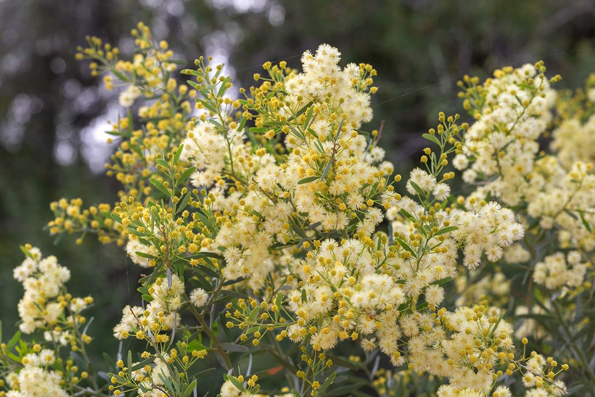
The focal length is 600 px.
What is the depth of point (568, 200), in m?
0.347
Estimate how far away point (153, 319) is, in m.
0.247
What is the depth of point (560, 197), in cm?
34.7
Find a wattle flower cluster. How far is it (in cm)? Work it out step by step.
Location: (44, 293)
Endpoints: (30, 247), (59, 336)
Size in the image = √((59 - 30)² + (336 - 247)²) = 94 px
Physical size ≈ 5.0 cm
Distance from the camera = focal length × physical size / size in the image = 600 × 5.0 / 94 = 31.9 cm
